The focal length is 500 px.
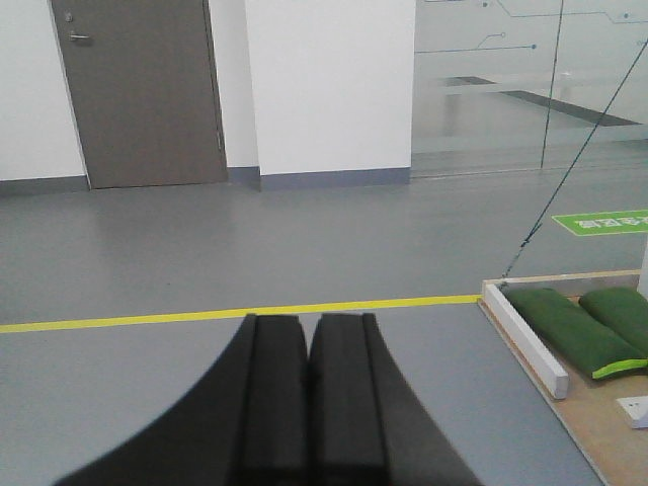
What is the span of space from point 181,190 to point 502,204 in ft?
6.432

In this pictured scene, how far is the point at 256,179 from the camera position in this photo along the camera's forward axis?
3365 mm

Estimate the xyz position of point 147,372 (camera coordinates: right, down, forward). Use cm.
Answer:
(-50.7, 46.9, 154.9)

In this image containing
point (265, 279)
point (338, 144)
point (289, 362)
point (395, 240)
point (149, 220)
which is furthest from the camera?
point (338, 144)

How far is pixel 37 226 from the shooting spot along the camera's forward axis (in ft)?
9.236

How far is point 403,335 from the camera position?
165.2cm

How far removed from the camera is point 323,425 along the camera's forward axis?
0.281 ft

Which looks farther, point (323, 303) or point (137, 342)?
point (323, 303)

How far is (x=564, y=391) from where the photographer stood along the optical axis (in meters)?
1.315

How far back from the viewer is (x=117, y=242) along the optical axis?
8.298ft

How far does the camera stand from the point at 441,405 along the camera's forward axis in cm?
134.9

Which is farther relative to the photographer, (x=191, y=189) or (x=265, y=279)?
(x=191, y=189)

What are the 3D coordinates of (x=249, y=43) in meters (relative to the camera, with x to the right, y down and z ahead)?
(-0.351, -1.007, 2.841)

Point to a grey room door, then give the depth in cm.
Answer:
[137,91], 314.4 cm

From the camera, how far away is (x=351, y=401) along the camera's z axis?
9.2cm

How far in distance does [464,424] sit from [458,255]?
39.76 inches

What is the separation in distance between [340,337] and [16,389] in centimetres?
172.7

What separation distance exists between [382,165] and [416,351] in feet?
5.702
